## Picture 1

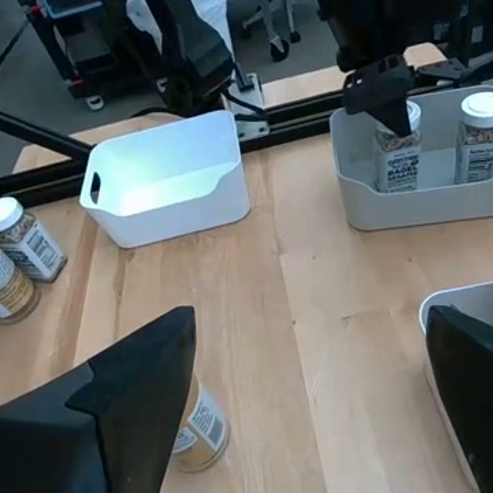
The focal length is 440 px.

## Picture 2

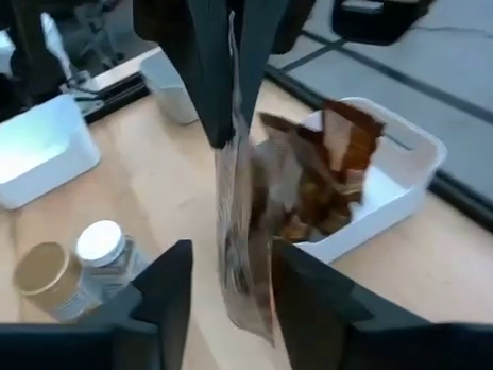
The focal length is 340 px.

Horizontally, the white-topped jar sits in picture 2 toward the left.
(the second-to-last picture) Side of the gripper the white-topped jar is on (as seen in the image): right
